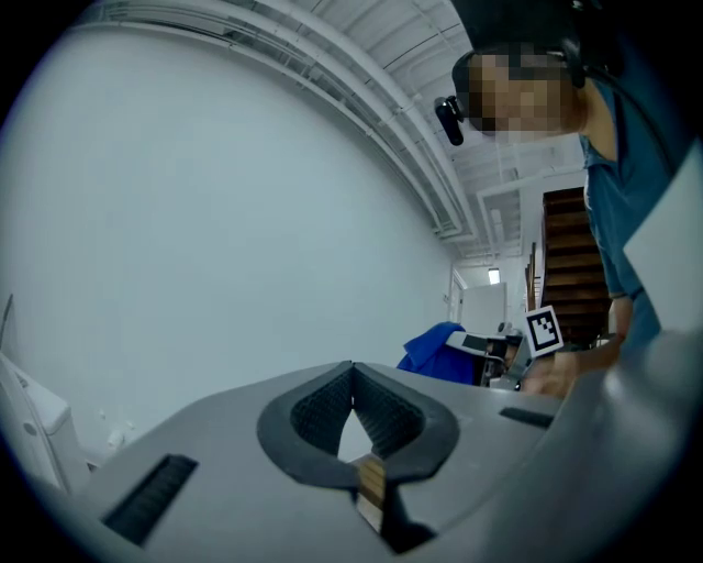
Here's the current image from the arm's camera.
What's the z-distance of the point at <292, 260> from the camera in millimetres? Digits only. 748
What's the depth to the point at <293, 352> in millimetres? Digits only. 723
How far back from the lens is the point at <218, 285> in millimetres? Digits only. 540
